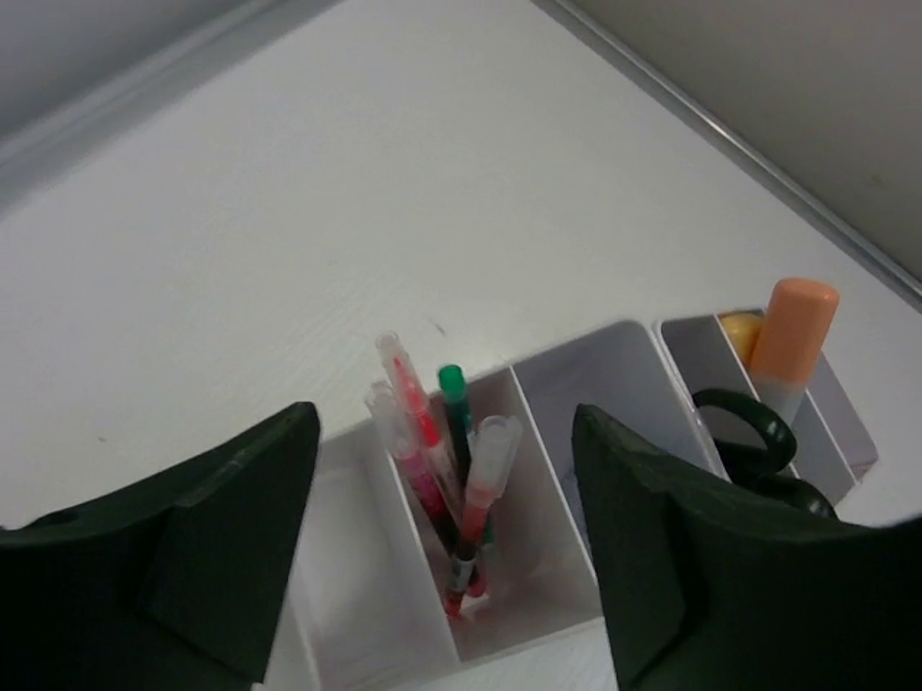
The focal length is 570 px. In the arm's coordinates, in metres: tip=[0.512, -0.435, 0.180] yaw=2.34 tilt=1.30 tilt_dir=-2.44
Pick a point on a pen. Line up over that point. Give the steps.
Pen: at (398, 438)
Where the gripper would land: (411, 467)
Error right in the picture ≈ -0.006 m
Error up in the picture ≈ 0.008 m
Picture right, in the arm's axes = (cos(yaw), sin(yaw)) = (cos(2.34), sin(2.34)) = (-0.696, 0.718)
Picture up, in the arm's axes = (-sin(yaw), cos(yaw)) = (-0.718, -0.696)
Move = error right × picture right + error up × picture up = -0.006 × (-0.696, 0.718) + 0.008 × (-0.718, -0.696) = (-0.002, -0.010) m
Goal = tip + move = (0.512, -0.435) + (-0.002, -0.010) = (0.510, -0.445) m
Length of the move = √((-0.002)² + (-0.010)²) = 0.010 m
Lined up to begin with (within 0.02 m)? 0.010 < 0.02, so yes
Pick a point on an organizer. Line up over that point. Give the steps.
Organizer: at (366, 619)
Where the gripper would land: (411, 467)
Error right in the picture ≈ -0.009 m
Error up in the picture ≈ -0.055 m
Picture right, in the arm's axes = (cos(yaw), sin(yaw)) = (cos(2.34), sin(2.34)) = (-0.696, 0.718)
Picture up, in the arm's axes = (-sin(yaw), cos(yaw)) = (-0.718, -0.696)
Move = error right × picture right + error up × picture up = -0.009 × (-0.696, 0.718) + (-0.055) × (-0.718, -0.696) = (0.046, 0.032) m
Goal = tip + move = (0.512, -0.435) + (0.046, 0.032) = (0.558, -0.403) m
Length of the move = √(0.046² + 0.032²) = 0.056 m
Lined up to begin with (within 0.02 m)? 0.056 ≥ 0.02, so no
